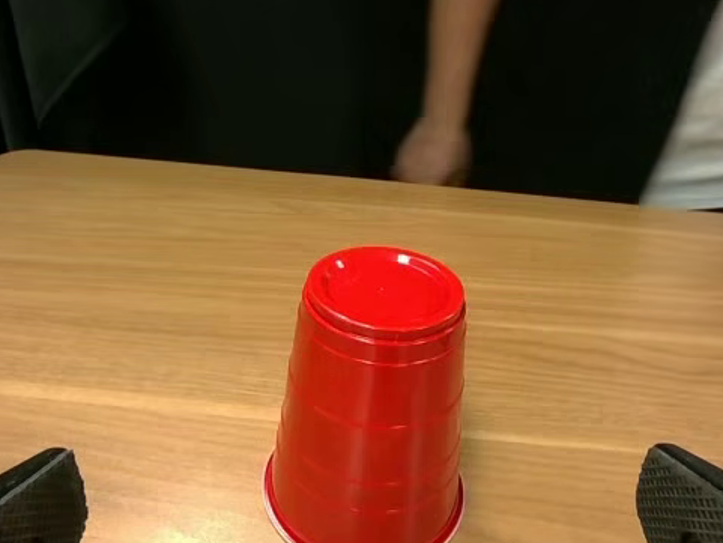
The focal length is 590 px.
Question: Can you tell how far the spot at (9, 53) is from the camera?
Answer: Approximately 65 cm.

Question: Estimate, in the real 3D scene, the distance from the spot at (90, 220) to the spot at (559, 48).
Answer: Approximately 49 cm.

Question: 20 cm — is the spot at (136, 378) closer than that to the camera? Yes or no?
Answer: No.

